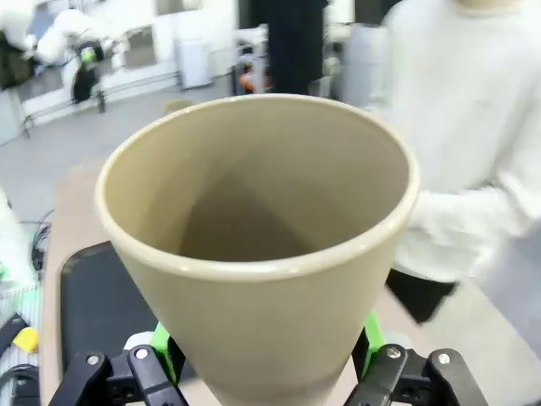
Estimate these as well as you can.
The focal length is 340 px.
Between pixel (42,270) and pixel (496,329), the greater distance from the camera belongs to pixel (496,329).
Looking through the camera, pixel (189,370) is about 0.431 m away.
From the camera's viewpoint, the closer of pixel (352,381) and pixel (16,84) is pixel (352,381).
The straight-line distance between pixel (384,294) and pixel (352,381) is 0.167 m.
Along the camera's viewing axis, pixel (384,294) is 0.527 m out.
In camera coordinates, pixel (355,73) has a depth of 2.895 m.
